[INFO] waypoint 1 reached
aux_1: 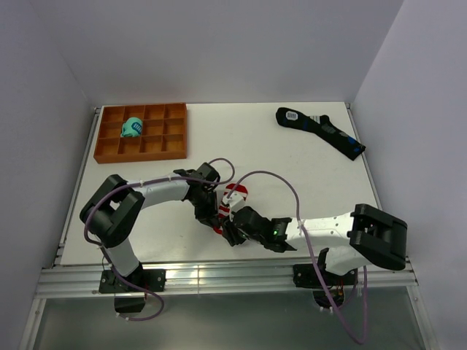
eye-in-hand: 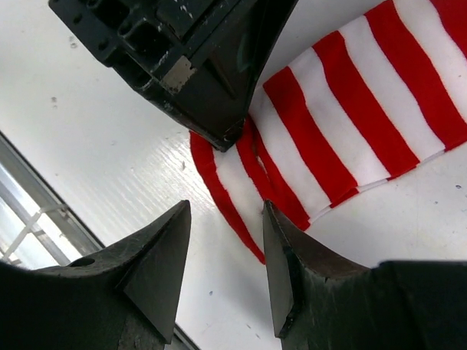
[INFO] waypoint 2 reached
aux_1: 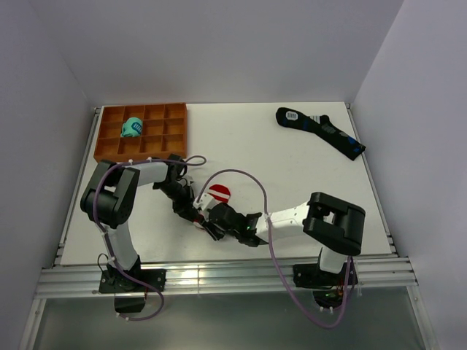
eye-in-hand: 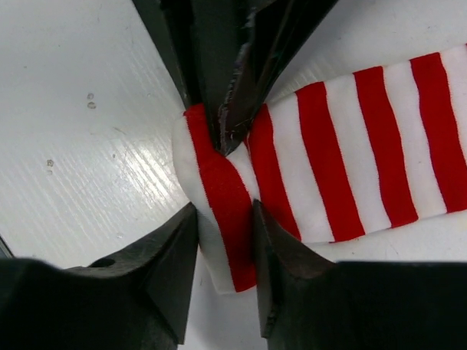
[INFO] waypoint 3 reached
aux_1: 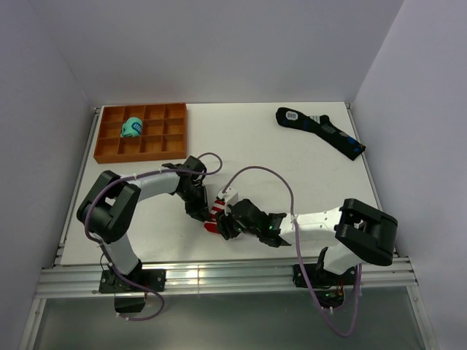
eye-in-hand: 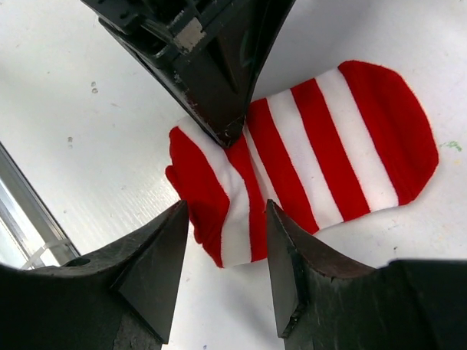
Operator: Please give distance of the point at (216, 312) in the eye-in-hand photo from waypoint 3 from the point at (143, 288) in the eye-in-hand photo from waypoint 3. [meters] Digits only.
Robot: 0.113
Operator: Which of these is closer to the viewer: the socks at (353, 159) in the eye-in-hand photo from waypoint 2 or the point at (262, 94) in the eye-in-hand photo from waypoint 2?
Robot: point at (262, 94) in the eye-in-hand photo from waypoint 2
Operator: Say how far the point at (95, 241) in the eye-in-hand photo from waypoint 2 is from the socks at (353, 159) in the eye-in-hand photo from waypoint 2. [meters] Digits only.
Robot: 0.143
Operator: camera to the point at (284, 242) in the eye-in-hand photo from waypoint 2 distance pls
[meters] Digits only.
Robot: 0.094
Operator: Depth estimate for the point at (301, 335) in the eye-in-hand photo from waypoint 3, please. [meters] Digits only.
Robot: 0.070
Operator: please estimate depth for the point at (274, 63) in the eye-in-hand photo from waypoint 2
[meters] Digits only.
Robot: 0.126
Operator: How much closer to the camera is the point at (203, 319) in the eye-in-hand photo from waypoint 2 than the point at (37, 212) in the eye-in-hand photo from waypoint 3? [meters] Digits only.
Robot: 0.054
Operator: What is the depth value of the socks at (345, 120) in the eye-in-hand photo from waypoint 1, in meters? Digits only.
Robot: 0.155
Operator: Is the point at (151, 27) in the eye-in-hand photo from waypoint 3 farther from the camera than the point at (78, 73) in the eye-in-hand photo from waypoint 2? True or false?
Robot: False.
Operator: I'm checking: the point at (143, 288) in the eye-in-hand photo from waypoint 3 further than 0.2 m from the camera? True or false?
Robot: False.
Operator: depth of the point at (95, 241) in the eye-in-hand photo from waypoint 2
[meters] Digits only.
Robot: 0.162
